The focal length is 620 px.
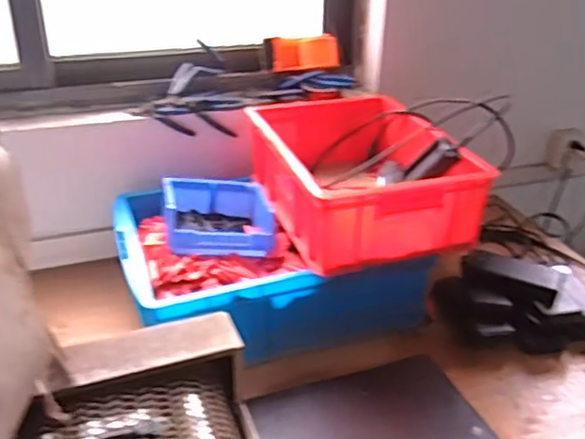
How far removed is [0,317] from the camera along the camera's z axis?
1.143 feet

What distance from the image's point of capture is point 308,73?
125.3 cm

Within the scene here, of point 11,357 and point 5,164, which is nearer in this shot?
point 11,357

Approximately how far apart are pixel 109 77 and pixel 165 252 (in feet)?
1.301

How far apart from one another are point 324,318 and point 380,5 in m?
0.635

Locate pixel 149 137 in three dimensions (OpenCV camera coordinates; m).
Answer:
(-0.268, -0.154, 1.169)

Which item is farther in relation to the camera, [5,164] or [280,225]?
[280,225]

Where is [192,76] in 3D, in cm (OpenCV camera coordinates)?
(-19.5, -27.8, 121.6)

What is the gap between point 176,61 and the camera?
122.9 cm

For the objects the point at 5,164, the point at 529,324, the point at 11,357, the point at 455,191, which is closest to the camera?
the point at 11,357

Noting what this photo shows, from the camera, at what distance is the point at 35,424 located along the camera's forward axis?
24.76 inches

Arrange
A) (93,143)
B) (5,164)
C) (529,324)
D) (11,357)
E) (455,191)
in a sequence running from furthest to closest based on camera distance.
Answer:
(93,143)
(529,324)
(455,191)
(5,164)
(11,357)

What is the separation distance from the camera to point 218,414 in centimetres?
67.0

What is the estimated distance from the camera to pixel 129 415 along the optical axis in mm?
657

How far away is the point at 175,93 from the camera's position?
1189mm

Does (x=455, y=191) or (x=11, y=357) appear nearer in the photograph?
(x=11, y=357)

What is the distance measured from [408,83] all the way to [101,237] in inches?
26.63

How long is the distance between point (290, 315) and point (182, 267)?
0.606ft

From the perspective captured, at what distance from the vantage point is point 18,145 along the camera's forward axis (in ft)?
3.595

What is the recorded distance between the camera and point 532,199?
156.8 cm

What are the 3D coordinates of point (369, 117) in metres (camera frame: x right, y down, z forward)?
(0.155, -0.205, 1.253)

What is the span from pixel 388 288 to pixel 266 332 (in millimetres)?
225

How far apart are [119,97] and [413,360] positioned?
2.387ft
